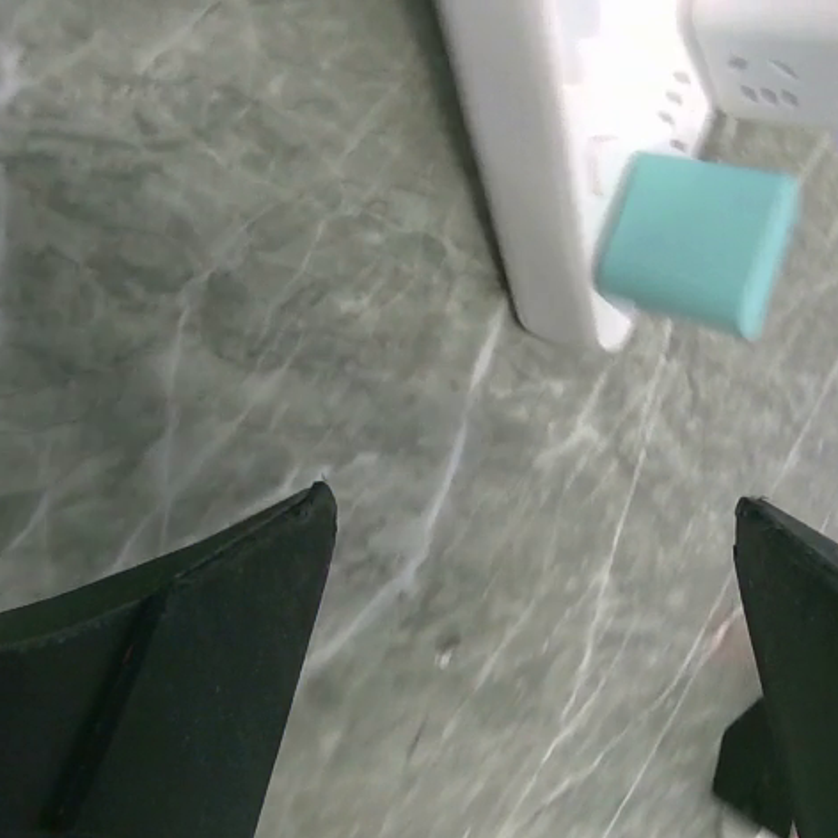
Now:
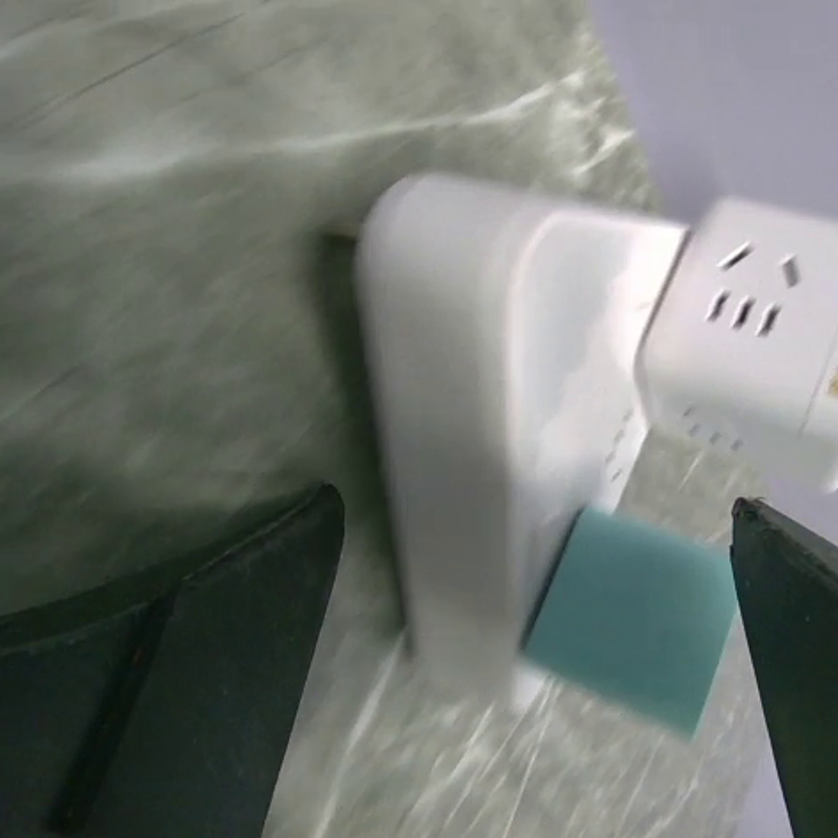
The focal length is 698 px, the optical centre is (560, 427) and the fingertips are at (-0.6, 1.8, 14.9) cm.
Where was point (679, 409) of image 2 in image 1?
[725, 58]
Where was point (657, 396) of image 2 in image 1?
[708, 53]
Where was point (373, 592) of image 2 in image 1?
[474, 252]
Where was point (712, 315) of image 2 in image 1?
out of view
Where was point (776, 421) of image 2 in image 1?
[809, 34]
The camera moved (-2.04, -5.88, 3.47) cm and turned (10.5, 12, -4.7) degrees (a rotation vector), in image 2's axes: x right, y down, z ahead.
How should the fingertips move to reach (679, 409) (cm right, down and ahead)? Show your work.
In image 1: (725, 58)
Lens distortion: small
With the camera's turn undone = (725, 58) rotated by (-10.5, -12, 4.7) degrees = (591, 224)
Disparity in y = 224 − 409 = -185 px
Pixels from centre = 224 − 427 = -203 px
Depth = (focal length × move down − pixels from centre × move ahead) / disparity = (698 × (-5.88) − (-203) × 3.47) / (-185) = (-4104.24 − (-704.41)) / (-185) = -3399.83 / (-185) = 18.4 cm
Right of the camera = (x − centre x) × depth / focal length = (679 − 560) × 18.4 / 698 = 3.1 cm
Down from the camera = (y − centre y) × depth / focal length = (409 − 427) × 18.4 / 698 = -0.5 cm
From the fingertips = (right, down, depth) − fingertips = (3.1, -0.5, 18.4) − (-0.6, 1.8, 14.9) = (3.7, -2.3, 3.5) cm
Between the fingers? no
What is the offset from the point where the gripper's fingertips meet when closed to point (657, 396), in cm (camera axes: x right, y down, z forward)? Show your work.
In image 1: (708, 53)
Lens distortion: small
With the camera's turn undone = (708, 53) rotated by (-10.5, -12, 4.7) degrees = (576, 217)
Disparity in y = 217 − 396 = -179 px
Pixels from centre = 217 − 427 = -210 px
Depth = (focal length × move down − pixels from centre × move ahead) / disparity = (698 × (-5.88) − (-210) × 3.47) / (-179) = (-4104.24 − (-728.7)) / (-179) = -3375.54 / (-179) = 18.9 cm
Right of the camera = (x − centre x) × depth / focal length = (657 − 560) × 18.9 / 698 = 2.6 cm
Down from the camera = (y − centre y) × depth / focal length = (396 − 427) × 18.9 / 698 = -0.8 cm
From the fingertips = (right, down, depth) − fingertips = (2.6, -0.8, 18.9) − (-0.6, 1.8, 14.9) = (3.2, -2.6, 4.0) cm
Between the fingers? no
